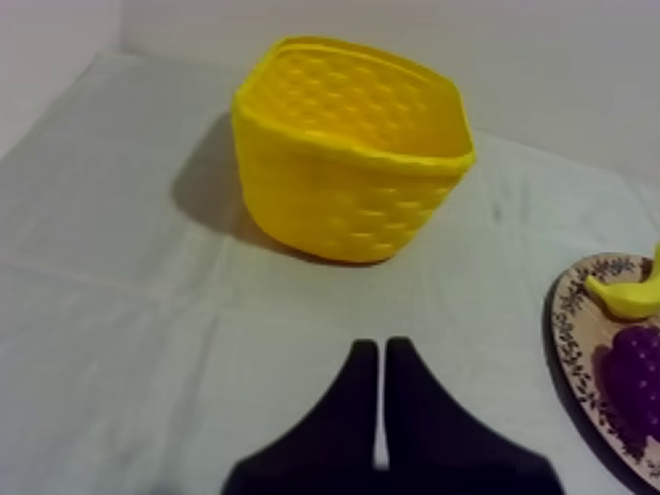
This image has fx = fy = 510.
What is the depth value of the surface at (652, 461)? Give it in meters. Roughly 0.305 m
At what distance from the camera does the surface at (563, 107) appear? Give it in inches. Roughly 25.6 in
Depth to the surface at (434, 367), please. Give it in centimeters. Roughly 35.6 cm
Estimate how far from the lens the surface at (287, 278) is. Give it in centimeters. Roughly 39.7 cm
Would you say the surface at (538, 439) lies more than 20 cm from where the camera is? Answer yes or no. Yes
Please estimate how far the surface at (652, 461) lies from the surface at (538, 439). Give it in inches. Roughly 4.0 in
